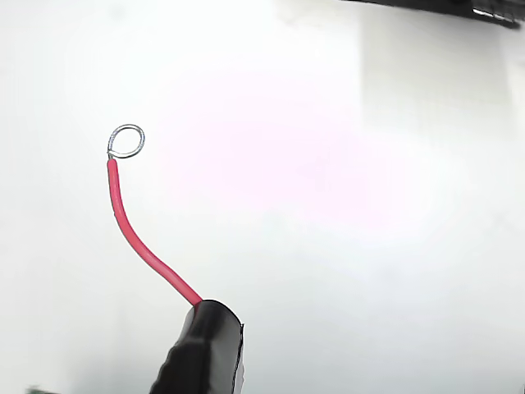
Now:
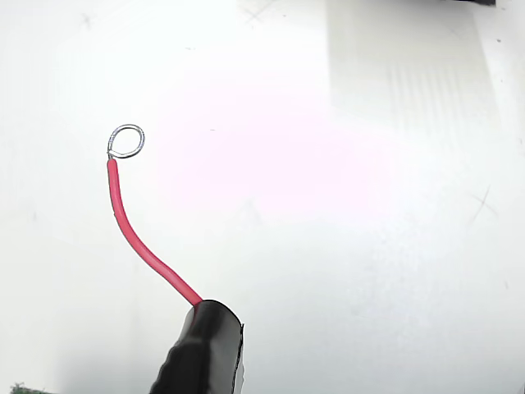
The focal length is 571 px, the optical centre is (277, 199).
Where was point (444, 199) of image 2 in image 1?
[460, 214]
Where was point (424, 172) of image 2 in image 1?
[444, 187]
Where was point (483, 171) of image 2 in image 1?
[499, 190]
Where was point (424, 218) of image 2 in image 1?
[441, 231]
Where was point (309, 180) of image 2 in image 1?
[335, 186]
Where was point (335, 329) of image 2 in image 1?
[351, 330]
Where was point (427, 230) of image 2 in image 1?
[443, 242]
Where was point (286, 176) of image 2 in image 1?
[313, 180]
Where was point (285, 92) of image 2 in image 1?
[317, 98]
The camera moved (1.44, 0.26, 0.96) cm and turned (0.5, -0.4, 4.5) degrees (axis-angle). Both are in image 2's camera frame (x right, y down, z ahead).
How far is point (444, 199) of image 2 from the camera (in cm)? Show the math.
Match in image 1: (460, 214)
Lens distortion: too large to triangulate
Estimated depth ≈ 25.8 cm
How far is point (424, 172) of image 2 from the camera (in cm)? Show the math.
Match in image 1: (444, 187)
Lens distortion: too large to triangulate
Estimated depth ≈ 26.4 cm
